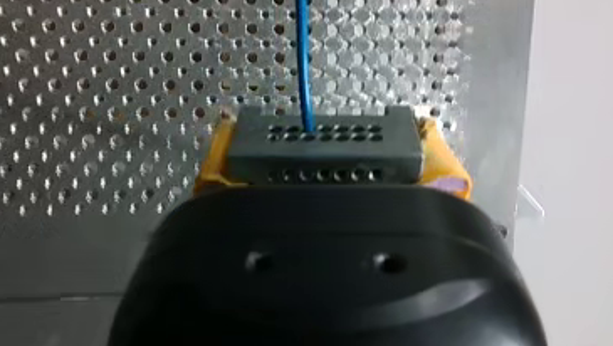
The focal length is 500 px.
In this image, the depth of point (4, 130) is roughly 36.4 centimetres.
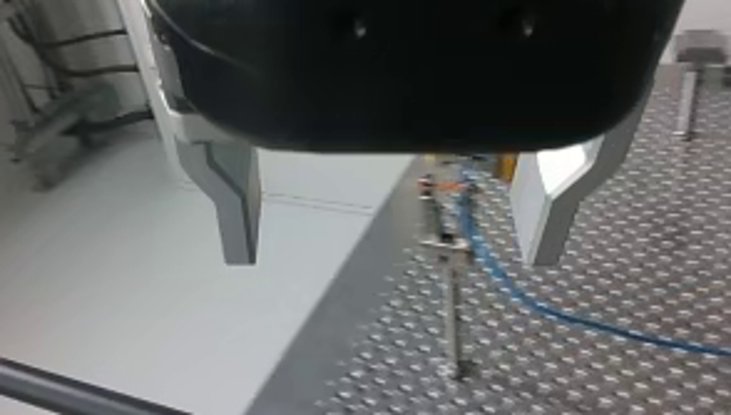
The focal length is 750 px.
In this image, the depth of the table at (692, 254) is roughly 63.0 centimetres.
